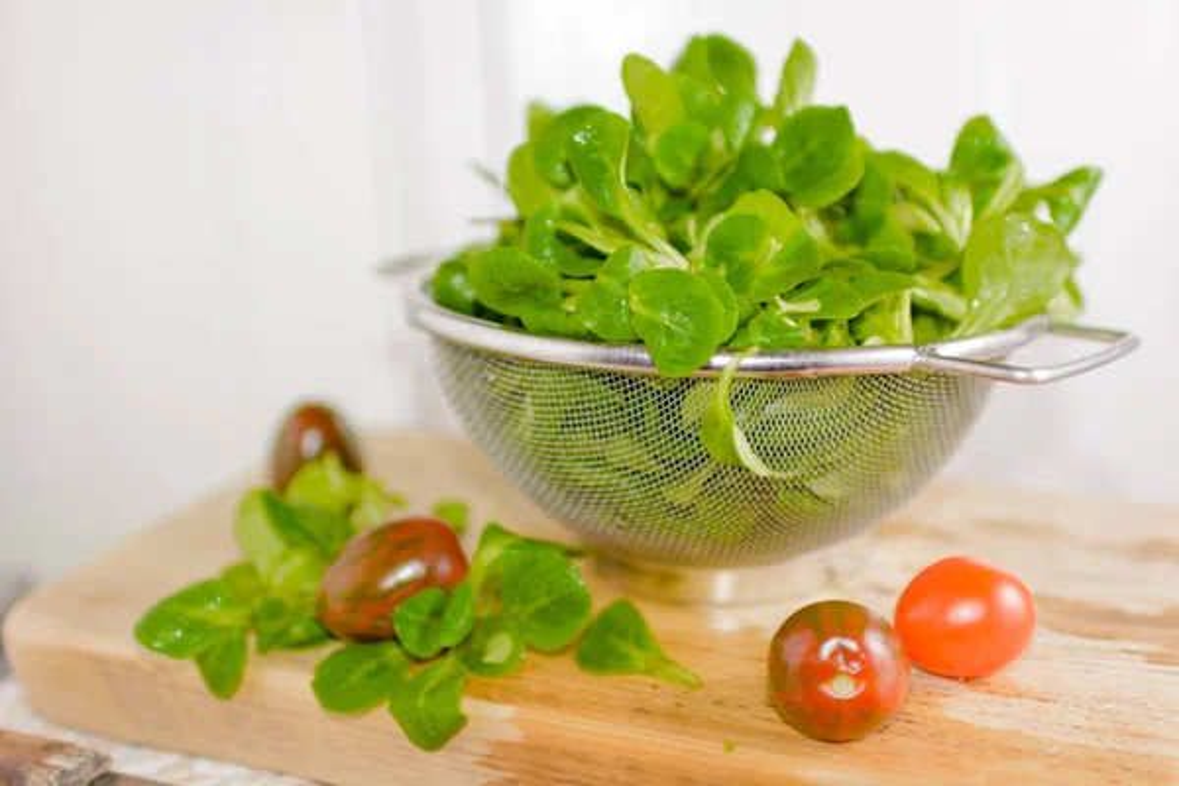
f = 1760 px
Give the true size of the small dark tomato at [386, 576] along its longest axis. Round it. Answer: It comes to about 5 cm.
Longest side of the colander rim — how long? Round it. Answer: close to 19 cm
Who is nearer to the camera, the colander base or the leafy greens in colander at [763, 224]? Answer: The leafy greens in colander is nearer the lens.
